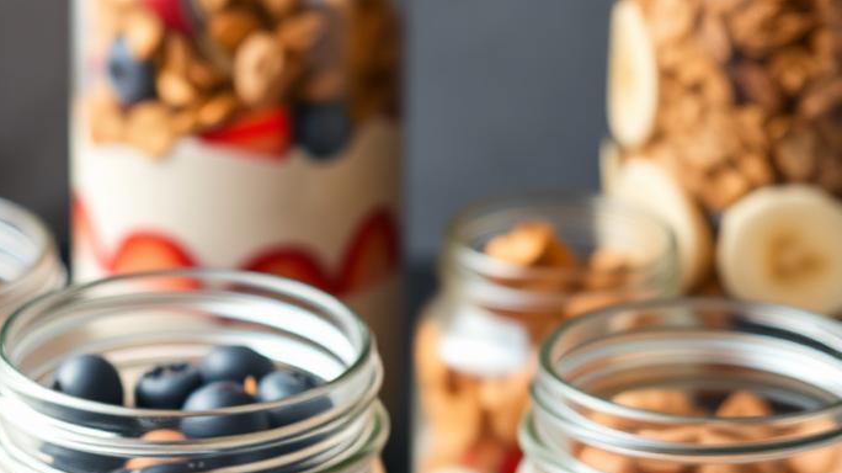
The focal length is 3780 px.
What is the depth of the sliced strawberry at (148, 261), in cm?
100.7
